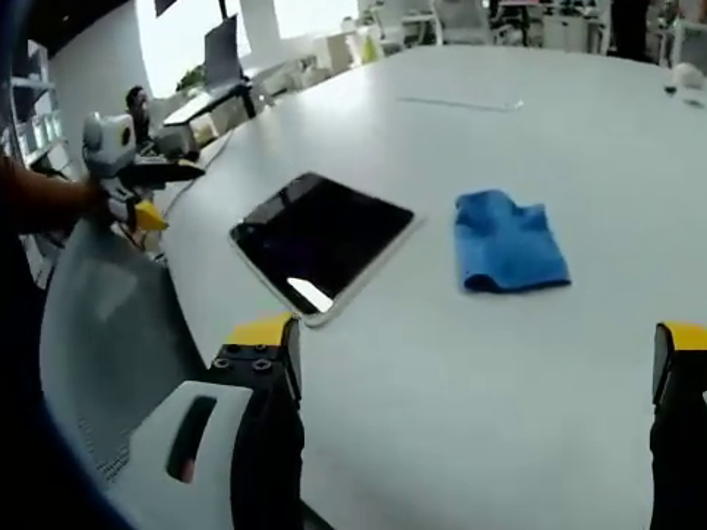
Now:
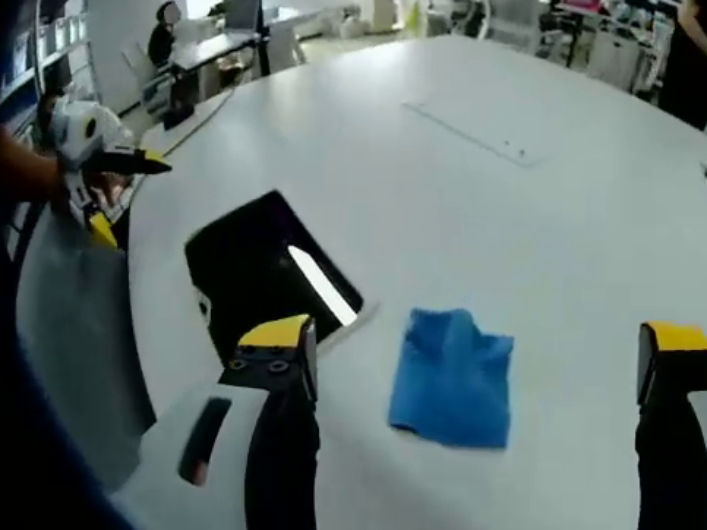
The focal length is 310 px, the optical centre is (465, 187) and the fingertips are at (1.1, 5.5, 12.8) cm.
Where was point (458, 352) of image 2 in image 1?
[503, 220]
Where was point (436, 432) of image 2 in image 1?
[505, 277]
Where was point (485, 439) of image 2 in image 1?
[549, 276]
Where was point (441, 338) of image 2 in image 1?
[486, 214]
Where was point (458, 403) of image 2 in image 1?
[517, 252]
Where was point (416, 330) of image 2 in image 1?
[465, 212]
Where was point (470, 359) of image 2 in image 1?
[514, 223]
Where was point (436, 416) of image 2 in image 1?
[502, 265]
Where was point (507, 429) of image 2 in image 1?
[563, 267]
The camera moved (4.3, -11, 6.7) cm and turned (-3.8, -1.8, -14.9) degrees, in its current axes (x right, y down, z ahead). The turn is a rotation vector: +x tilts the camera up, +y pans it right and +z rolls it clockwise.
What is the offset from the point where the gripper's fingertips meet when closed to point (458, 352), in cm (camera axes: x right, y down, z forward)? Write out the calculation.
Match in image 1: (503, 220)
Lens distortion: too large to triangulate
Estimated depth ~ 21.5 cm
Right of the camera ~ -0.5 cm
Down from the camera ~ 12.8 cm
Offset = (right, down, depth) - fingertips = (-0.5, 12.8, 21.5) - (1.1, 5.5, 12.8) = (-1.6, 7.3, 8.7) cm
Would the fingertips close on that exact spot? no
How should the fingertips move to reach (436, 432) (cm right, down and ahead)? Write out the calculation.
Match in image 1: (505, 277)
Lens distortion: too large to triangulate
Estimated depth ~ 16.8 cm
Right of the camera ~ -2.0 cm
Down from the camera ~ 17.5 cm
Offset = (right, down, depth) - fingertips = (-2.0, 17.5, 16.8) - (1.1, 5.5, 12.8) = (-3.1, 12.0, 4.0) cm
Would the fingertips close on that exact spot? no
